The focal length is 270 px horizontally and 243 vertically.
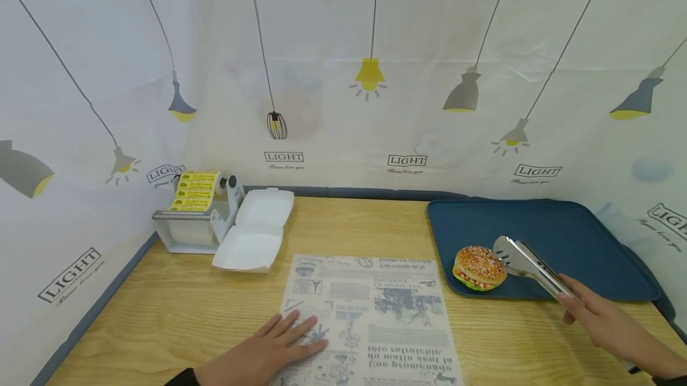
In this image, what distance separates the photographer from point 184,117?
0.534 meters

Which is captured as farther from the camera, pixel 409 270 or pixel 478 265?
pixel 409 270

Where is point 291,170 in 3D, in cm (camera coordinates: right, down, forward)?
(-12.8, -6.3, 67.6)

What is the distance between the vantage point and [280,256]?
0.571 metres

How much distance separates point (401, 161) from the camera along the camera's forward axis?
637mm

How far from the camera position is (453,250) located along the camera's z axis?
0.568 m

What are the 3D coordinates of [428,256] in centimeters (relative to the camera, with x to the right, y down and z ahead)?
(18.0, 14.7, 56.5)

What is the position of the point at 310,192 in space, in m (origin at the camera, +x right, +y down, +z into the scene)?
(-0.085, -0.003, 0.718)

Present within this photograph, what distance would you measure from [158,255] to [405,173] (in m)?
0.602

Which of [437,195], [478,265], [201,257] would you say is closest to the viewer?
[478,265]

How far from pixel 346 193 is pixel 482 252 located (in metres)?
0.350

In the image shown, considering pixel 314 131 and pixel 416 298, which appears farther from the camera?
pixel 314 131

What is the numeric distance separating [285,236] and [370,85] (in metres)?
0.393

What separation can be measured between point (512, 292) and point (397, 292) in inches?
8.27

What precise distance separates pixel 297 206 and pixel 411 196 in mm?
301

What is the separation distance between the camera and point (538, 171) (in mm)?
600

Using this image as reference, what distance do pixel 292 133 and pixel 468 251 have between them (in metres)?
0.450

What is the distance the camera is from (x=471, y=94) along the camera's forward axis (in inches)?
20.38

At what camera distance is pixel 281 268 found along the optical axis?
551mm

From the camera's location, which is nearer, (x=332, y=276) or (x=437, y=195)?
(x=332, y=276)

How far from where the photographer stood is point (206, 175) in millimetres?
593

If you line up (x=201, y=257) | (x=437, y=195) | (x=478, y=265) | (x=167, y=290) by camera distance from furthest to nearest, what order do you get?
(x=437, y=195)
(x=201, y=257)
(x=167, y=290)
(x=478, y=265)

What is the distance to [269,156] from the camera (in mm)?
642
